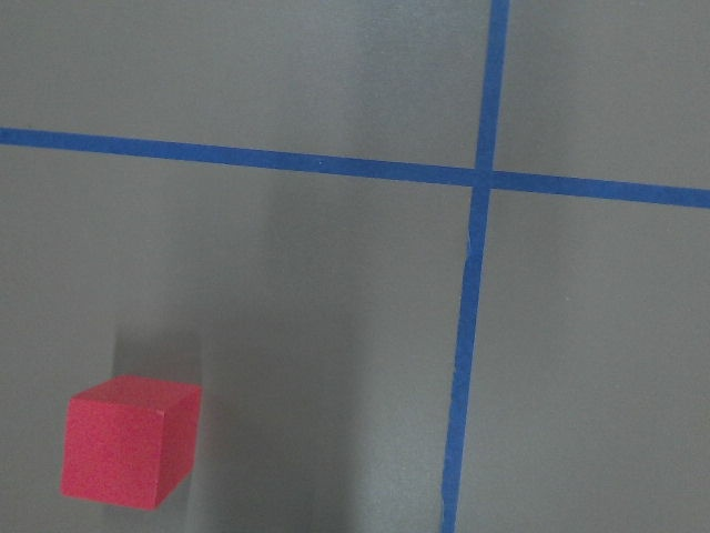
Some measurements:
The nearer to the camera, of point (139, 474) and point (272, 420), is point (139, 474).
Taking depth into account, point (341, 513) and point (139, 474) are 11.9 cm apart.
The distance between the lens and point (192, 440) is 29.6 cm.
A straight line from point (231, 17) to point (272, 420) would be 23.8 cm long.
